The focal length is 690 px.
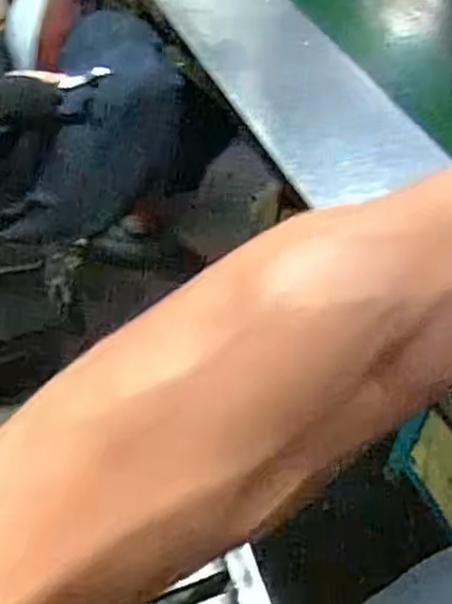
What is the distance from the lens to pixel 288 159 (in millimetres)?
969

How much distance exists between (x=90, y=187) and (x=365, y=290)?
1.050 m

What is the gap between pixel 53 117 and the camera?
3.561ft

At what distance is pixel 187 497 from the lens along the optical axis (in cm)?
20.5

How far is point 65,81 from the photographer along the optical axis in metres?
1.033

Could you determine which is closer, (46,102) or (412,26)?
(46,102)

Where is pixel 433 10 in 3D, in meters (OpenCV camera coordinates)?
(0.487, -0.687, 1.561)

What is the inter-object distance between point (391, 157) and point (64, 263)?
611 millimetres

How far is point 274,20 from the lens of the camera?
1264 millimetres

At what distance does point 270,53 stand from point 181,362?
3.462 ft

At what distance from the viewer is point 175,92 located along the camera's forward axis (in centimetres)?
116.5

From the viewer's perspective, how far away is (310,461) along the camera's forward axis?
8.96 inches

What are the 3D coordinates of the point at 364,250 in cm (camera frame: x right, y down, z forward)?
(4.4, -1.7, 21.7)

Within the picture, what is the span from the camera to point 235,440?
0.683 ft

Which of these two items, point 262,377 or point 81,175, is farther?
point 81,175

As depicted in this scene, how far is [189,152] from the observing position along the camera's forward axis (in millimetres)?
1307

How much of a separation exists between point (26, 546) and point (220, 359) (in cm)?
7.4

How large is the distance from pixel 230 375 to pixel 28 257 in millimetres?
1073

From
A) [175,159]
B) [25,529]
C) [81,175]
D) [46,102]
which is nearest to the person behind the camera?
[25,529]

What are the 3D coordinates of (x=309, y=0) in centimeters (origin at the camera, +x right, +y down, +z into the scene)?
(18.3, -66.1, 145.5)

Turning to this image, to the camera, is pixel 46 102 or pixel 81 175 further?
pixel 81 175

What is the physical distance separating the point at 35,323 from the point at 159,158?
418 millimetres

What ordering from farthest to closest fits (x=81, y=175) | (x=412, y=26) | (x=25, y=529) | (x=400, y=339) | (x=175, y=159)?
(x=412, y=26) → (x=175, y=159) → (x=81, y=175) → (x=400, y=339) → (x=25, y=529)
